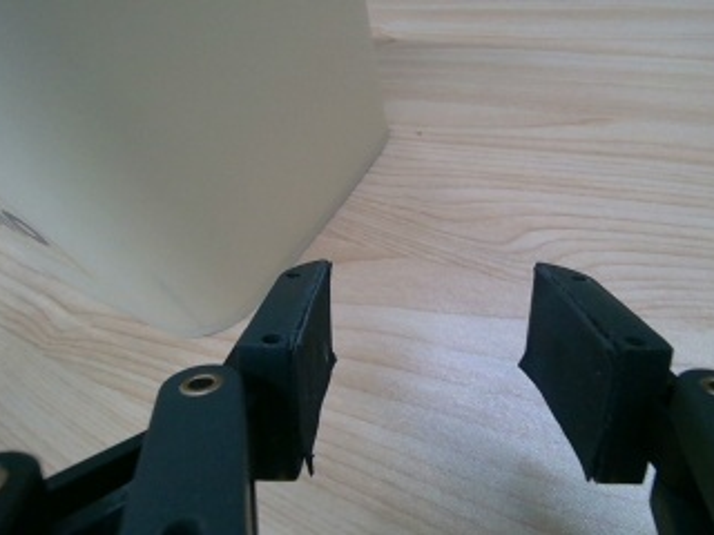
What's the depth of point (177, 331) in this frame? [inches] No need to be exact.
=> Relative to the camera, point (177, 331) sits at a depth of 7 inches.
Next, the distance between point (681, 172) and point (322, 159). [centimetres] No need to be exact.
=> The segment joining point (681, 172) and point (322, 159) has a length of 13 centimetres.
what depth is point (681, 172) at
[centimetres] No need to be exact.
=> The range from the camera to point (681, 172) is 17 centimetres.
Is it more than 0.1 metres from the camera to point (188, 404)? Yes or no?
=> no
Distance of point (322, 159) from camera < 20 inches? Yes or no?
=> yes
